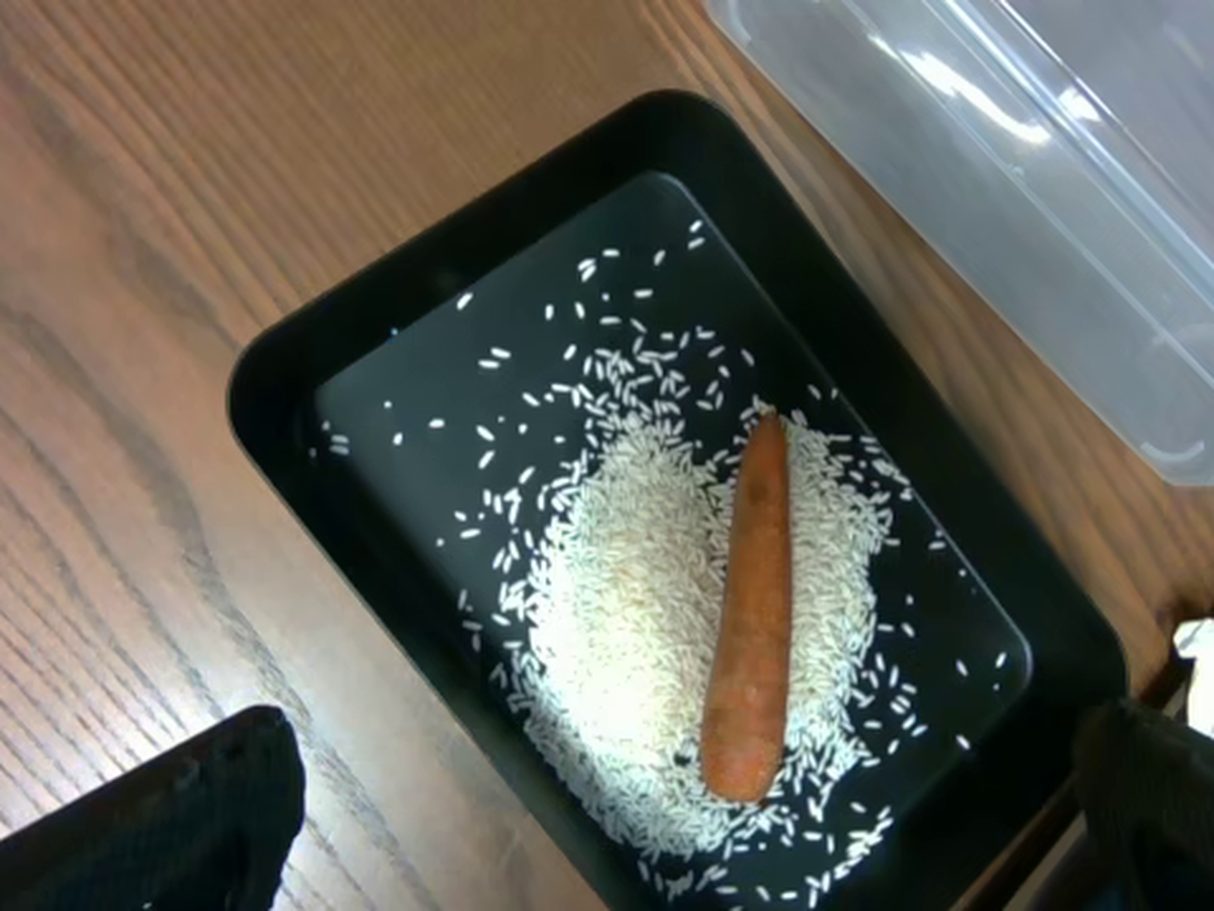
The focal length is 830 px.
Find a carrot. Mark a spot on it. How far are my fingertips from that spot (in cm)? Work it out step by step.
Where the fingertips would meet: pixel (676, 748), depth ~ 9.5 cm
Carrot: pixel (747, 694), depth ~ 26.4 cm
Forward = object depth - fingertip depth = 26.4 - 9.5 = 16.9 cm
Right of the fingertips ~ 2.1 cm
Down from the fingertips ~ 4.3 cm
Distance = sqrt(forward**2 + right**2 + down**2) = sqrt(16.9**2 + 2.1**2 + 4.3**2) = 17.6 cm
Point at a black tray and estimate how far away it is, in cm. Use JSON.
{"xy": [663, 168], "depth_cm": 30.4}
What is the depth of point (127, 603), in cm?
25.3
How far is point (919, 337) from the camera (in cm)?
32.9
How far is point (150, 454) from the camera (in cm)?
26.0
